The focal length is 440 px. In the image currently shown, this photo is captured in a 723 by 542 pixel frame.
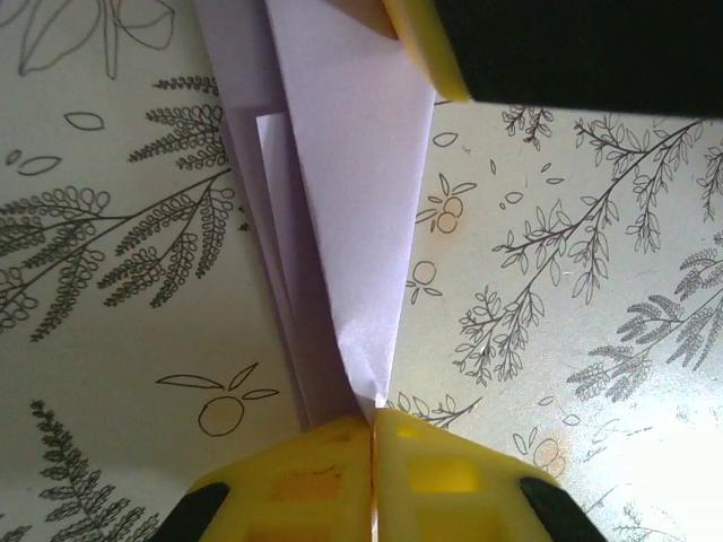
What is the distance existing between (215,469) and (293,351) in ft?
0.090

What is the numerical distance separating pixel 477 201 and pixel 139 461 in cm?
8.9

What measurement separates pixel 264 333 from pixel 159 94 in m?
0.048

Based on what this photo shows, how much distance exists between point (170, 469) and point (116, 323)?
0.098 feet

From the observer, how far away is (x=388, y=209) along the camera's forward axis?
93 millimetres

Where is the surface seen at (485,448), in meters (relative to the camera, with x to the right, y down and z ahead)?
(0.020, 0.029, 0.073)

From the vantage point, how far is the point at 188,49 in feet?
0.257

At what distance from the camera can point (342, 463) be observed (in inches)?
2.74

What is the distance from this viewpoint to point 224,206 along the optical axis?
8.3cm

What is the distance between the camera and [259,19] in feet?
0.269

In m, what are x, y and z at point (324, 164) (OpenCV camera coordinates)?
(-0.008, -0.021, 0.086)

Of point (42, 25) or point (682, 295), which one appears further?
point (682, 295)

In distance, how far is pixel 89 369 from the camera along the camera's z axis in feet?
0.251

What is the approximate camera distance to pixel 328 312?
0.297 ft

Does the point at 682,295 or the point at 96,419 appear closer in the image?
the point at 96,419

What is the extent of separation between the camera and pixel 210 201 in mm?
82

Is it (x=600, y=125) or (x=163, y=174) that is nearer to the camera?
(x=163, y=174)

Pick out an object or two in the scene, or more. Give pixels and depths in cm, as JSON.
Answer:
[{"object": "floral tablecloth", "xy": [588, 294], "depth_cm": 12.1}, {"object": "pale lilac folded paper", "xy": [359, 226], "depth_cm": 9.0}]
